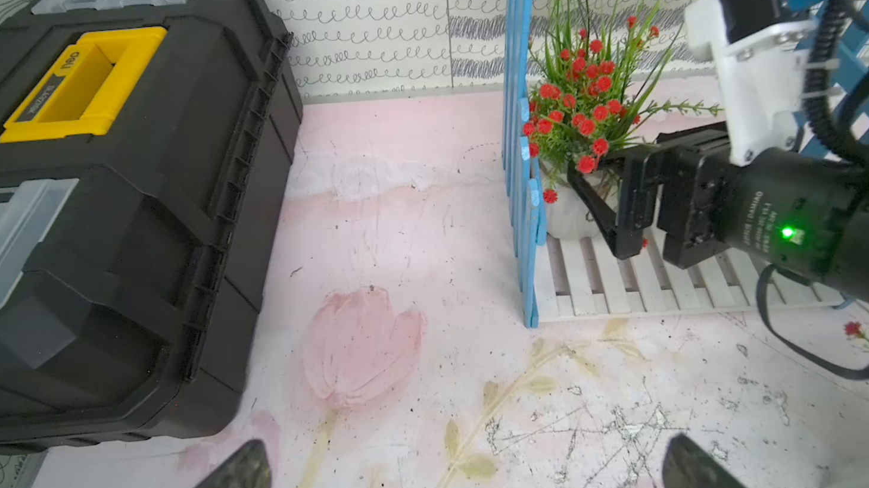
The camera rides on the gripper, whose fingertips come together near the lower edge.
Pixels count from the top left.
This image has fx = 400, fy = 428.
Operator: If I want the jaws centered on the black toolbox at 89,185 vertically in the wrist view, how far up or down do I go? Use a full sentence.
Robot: In the wrist view, the vertical jog that puts the tool tip in line with the black toolbox at 89,185 is 0.9 cm up.
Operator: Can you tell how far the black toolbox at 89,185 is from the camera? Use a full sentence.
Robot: The depth of the black toolbox at 89,185 is 22.9 cm.
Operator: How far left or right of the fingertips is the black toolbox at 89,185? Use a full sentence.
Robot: The left-right offset of the black toolbox at 89,185 with respect to the end effector is 21.7 cm left.
